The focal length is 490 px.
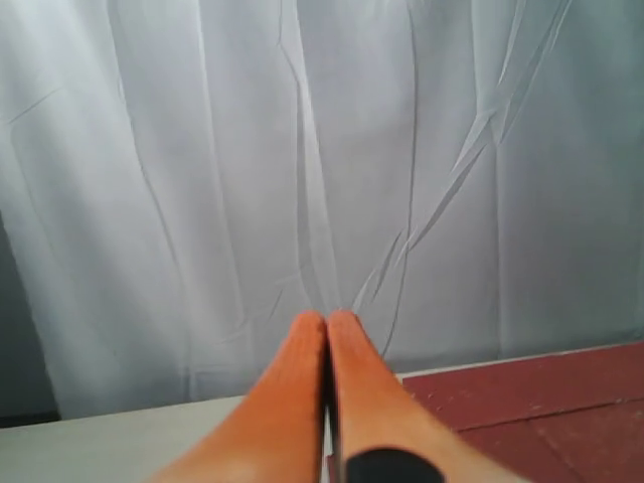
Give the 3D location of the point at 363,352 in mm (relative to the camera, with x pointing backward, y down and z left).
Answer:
(-94, 25, -8)

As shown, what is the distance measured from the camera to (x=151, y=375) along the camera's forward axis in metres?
0.76

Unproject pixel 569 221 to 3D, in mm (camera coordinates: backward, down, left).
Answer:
(-787, 4, -392)

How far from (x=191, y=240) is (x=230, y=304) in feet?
0.37

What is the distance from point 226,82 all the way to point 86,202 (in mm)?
259

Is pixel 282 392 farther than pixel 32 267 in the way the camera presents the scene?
No

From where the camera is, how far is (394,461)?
6.1cm

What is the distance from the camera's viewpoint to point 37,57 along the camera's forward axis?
650 mm

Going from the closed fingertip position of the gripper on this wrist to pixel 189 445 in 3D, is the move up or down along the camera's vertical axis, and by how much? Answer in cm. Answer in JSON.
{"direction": "down", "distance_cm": 26.6}

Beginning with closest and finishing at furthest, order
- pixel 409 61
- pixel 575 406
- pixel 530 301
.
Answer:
1. pixel 575 406
2. pixel 409 61
3. pixel 530 301

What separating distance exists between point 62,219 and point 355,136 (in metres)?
0.43

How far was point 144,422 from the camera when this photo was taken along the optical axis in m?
0.71

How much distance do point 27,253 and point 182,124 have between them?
28.7cm

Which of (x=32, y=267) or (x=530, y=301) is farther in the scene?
(x=530, y=301)

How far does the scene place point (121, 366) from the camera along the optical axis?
2.476ft

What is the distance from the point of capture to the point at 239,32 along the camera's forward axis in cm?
66.2

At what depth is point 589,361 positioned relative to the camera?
2.300 feet

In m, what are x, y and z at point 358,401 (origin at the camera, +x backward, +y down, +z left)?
(-0.078, 0.028, -0.006)

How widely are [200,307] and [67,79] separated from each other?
361mm

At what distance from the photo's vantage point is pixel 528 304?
32.06 inches

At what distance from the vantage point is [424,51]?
0.70m

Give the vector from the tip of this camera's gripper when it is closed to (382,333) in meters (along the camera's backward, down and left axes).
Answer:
(-0.673, 0.151, -0.098)

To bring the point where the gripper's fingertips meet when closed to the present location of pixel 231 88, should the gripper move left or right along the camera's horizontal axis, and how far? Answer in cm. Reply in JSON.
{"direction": "left", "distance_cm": 12.3}

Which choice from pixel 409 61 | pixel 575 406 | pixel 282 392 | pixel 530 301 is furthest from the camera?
pixel 530 301

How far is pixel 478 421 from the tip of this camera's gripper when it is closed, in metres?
0.55

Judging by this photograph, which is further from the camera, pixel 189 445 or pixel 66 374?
pixel 66 374

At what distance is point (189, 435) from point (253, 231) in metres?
0.29
